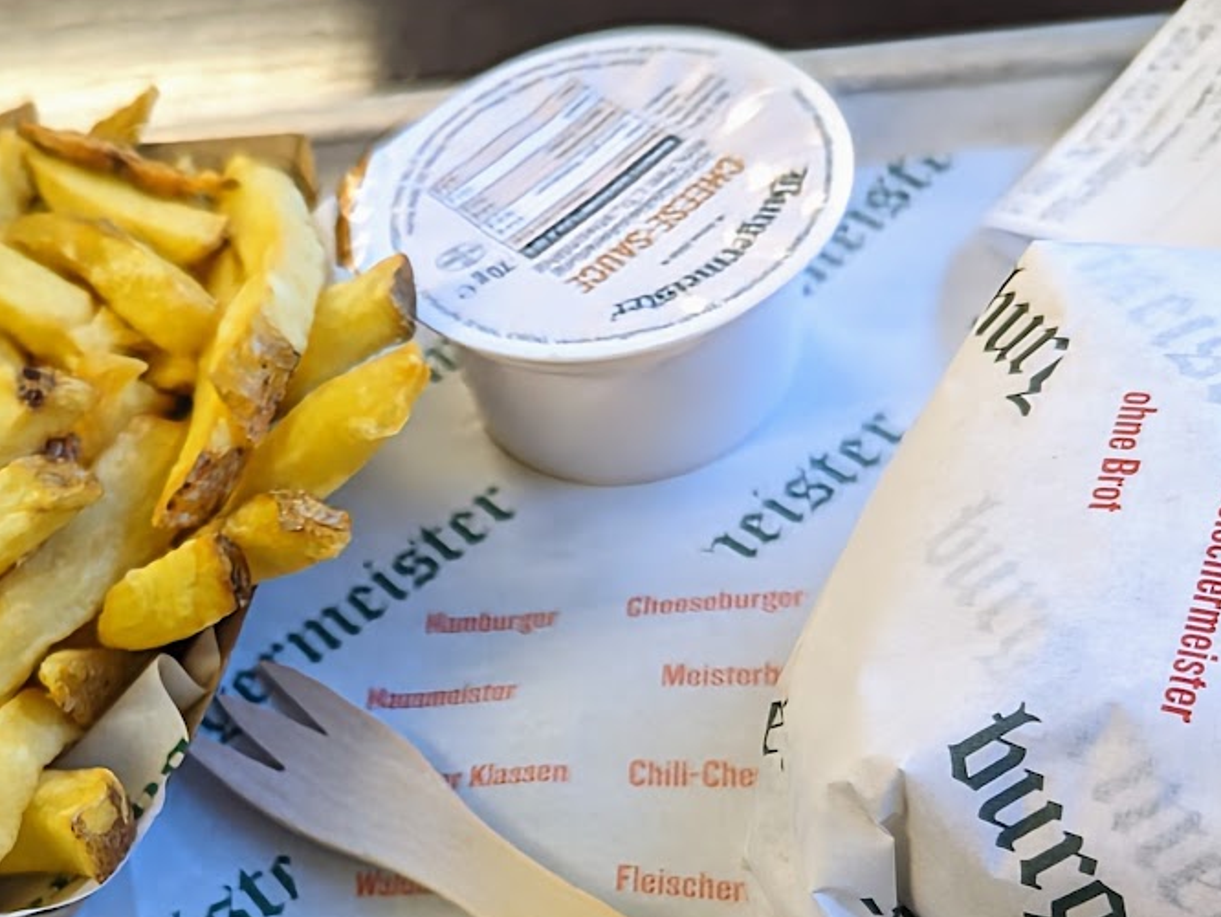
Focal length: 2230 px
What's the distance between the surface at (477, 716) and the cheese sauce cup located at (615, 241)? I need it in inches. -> About 2.9 inches.
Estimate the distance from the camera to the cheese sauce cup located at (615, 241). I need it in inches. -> About 12.6 inches.
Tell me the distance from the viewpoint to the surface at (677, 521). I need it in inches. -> About 12.6 inches.
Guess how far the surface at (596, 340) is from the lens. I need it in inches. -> About 12.1 inches.
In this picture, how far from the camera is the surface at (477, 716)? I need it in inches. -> About 12.1 inches.
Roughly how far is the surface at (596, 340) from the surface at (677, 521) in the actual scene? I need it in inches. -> About 1.2 inches.
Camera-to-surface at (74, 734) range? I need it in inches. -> About 10.9 inches.
